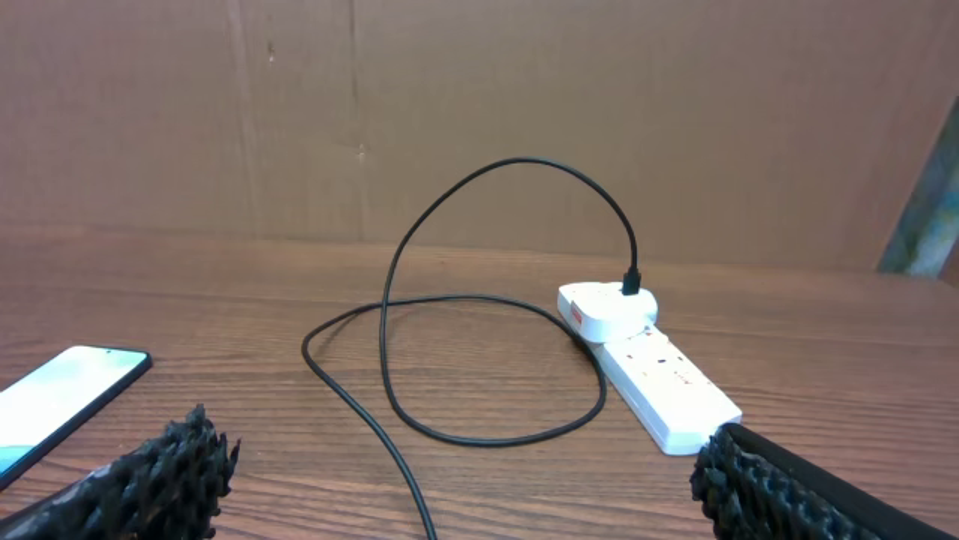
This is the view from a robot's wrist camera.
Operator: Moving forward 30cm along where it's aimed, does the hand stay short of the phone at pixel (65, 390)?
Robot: no
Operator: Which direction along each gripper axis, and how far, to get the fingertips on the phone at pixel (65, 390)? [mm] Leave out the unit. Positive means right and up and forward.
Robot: -303, -158, 211
